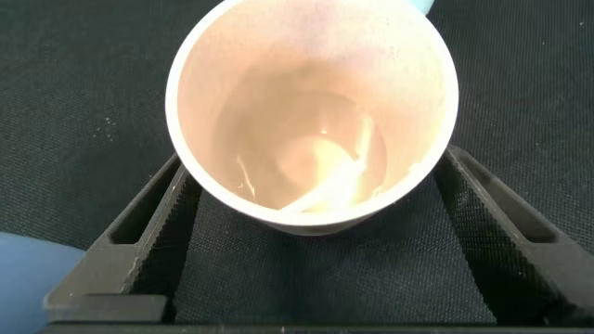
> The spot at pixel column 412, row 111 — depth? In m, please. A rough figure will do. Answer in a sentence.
The spot at pixel column 412, row 111 sits 0.11m from the camera.
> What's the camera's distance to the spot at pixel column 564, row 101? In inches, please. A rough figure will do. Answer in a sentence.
The spot at pixel column 564, row 101 lies at roughly 7in from the camera.
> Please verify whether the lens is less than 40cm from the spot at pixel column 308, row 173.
Yes
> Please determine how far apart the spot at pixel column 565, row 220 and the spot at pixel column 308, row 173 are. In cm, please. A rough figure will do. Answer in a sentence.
The estimated distance from the spot at pixel column 308, row 173 to the spot at pixel column 565, row 220 is 14cm.
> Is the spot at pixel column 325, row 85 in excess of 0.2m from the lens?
No
